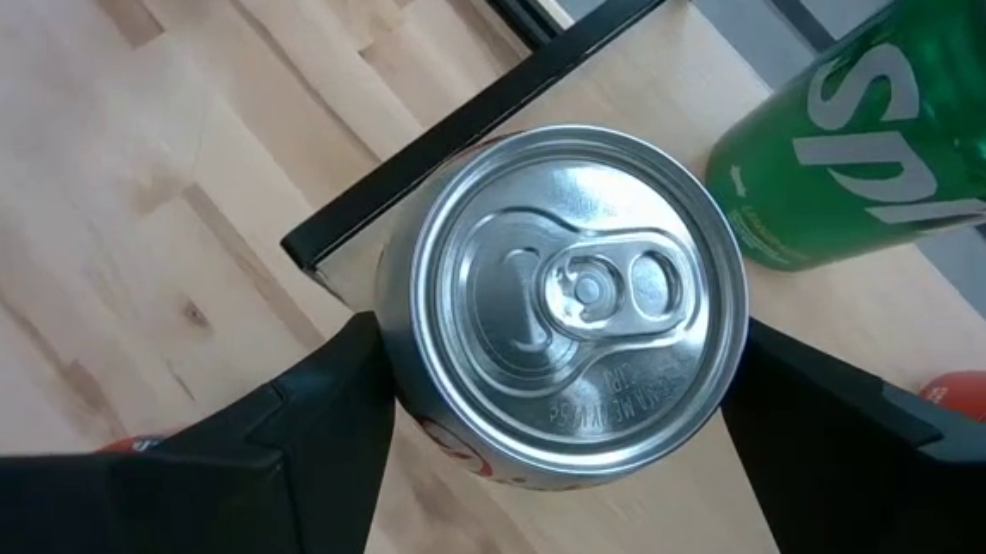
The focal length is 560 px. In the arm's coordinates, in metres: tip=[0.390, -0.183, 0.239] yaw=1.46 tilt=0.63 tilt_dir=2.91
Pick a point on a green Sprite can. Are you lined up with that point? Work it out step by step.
Green Sprite can: pixel (902, 131)
Where the gripper would land, going straight down: (573, 340)
Offset right in the image: about 0.081 m
Offset up in the image: about 0.050 m
Image right, in the arm's axes = (cos(yaw), sin(yaw)) = (cos(1.46), sin(1.46)) = (0.111, 0.994)
Image up, in the arm's axes = (-sin(yaw), cos(yaw)) = (-0.994, 0.111)
Move = offset right * image right + offset up * image up = 0.081 * (0.111, 0.994) + 0.050 * (-0.994, 0.111) = (-0.041, 0.086) m
Target = tip + move = (0.390, -0.183) + (-0.041, 0.086) = (0.349, -0.097) m
Distance to move = sqrt((-0.041)^2 + 0.086^2) = 0.095 m
Lined up (within 0.02 m)? 0.095 >= 0.02, so no
